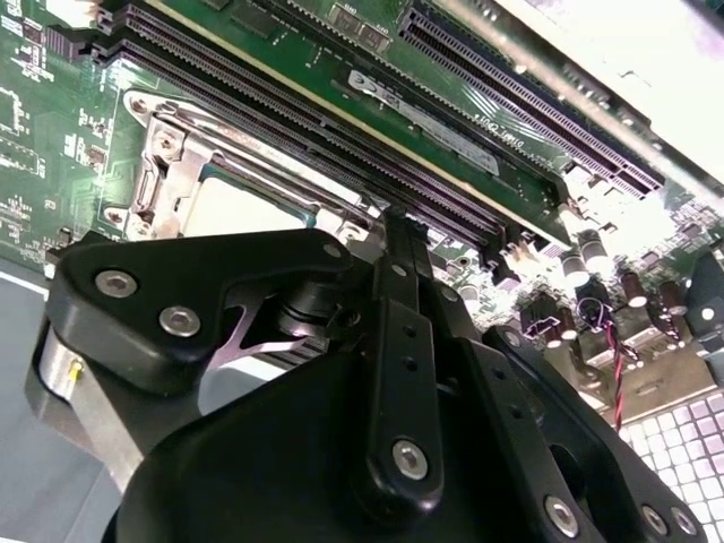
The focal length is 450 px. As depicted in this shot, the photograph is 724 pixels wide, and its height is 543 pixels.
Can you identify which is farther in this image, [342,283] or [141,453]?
[342,283]

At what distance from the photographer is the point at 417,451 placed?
0.063 m

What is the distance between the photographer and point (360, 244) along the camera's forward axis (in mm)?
135

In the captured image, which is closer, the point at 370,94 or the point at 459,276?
the point at 370,94

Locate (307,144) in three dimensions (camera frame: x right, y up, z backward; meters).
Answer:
(-0.017, 0.039, -0.141)

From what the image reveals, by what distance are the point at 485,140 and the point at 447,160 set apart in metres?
0.025

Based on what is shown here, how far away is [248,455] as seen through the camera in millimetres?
60

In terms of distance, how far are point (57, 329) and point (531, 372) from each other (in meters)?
0.096

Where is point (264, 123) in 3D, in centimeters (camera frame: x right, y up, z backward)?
(-3.0, 4.5, -13.8)

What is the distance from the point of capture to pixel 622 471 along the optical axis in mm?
81

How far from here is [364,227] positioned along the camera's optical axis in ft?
0.530

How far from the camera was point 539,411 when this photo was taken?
0.317ft

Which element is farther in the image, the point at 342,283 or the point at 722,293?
the point at 722,293

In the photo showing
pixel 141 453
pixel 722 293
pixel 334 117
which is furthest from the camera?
pixel 722 293

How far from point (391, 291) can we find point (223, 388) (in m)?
0.156

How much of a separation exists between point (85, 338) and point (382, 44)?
10.1 centimetres

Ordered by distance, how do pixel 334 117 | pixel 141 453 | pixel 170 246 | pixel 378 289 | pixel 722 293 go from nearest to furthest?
pixel 141 453
pixel 170 246
pixel 378 289
pixel 334 117
pixel 722 293

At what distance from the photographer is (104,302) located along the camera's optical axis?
0.223 ft

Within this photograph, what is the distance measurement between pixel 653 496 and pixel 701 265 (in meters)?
0.116

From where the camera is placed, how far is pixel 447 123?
0.417 feet

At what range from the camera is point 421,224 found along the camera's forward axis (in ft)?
0.516

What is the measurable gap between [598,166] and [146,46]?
0.133m

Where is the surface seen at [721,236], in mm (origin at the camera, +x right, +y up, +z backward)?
(124, 11, -152)
